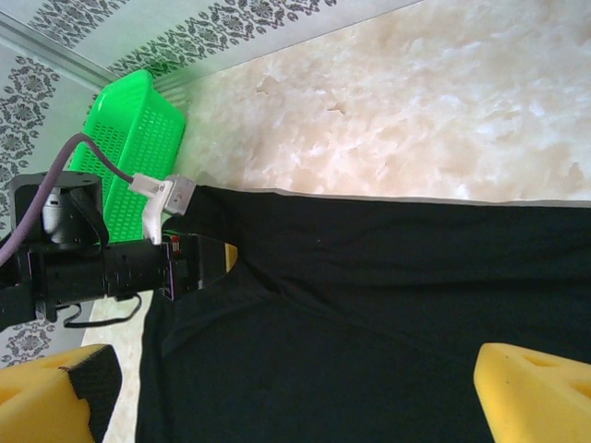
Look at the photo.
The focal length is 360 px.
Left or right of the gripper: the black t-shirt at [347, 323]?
right
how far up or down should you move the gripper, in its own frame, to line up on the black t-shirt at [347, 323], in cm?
down by 15.2
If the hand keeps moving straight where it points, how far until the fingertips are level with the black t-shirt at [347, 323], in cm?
19.1
